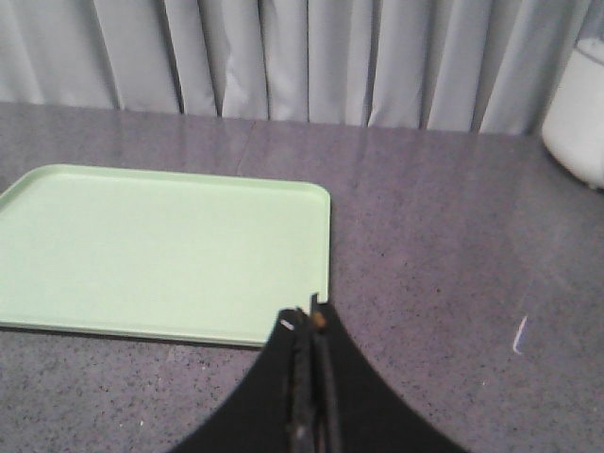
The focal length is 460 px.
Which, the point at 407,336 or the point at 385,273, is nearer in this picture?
the point at 407,336

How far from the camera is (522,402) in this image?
35.1 centimetres

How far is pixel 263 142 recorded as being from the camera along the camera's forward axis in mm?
708

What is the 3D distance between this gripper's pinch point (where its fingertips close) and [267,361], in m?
0.032

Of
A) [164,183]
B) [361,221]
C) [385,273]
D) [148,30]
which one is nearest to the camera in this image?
[385,273]

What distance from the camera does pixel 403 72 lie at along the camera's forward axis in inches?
28.40

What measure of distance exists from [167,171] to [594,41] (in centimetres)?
59.6

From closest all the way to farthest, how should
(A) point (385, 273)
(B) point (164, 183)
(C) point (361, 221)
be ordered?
(A) point (385, 273) → (C) point (361, 221) → (B) point (164, 183)

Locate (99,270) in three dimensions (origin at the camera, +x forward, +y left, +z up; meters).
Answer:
(0.448, 0.191, -0.053)

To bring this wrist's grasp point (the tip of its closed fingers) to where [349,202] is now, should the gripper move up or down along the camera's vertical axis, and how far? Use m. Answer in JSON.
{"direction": "up", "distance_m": 0.048}

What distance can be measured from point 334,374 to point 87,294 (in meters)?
0.394

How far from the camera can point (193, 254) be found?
1.555 ft

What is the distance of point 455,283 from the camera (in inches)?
18.02

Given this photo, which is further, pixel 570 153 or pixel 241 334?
pixel 570 153

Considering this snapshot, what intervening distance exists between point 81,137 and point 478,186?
570 mm

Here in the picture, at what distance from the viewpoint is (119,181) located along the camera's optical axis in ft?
1.930

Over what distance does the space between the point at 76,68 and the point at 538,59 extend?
0.730 m

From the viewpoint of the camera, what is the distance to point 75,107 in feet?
2.601

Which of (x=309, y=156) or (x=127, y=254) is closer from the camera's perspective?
(x=127, y=254)

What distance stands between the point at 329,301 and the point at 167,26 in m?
0.549

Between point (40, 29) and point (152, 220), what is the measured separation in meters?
0.449

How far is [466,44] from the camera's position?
2.271 feet

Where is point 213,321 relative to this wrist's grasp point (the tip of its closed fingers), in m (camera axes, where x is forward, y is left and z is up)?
(0.284, 0.076, -0.059)

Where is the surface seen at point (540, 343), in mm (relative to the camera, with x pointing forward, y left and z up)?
(398, -204, -109)

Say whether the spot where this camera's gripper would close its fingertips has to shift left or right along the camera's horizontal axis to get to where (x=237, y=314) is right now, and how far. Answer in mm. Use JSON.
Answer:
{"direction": "left", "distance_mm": 57}

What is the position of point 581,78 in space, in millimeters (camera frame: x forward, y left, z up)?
(597, -360, 174)

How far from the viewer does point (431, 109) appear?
75.7 cm
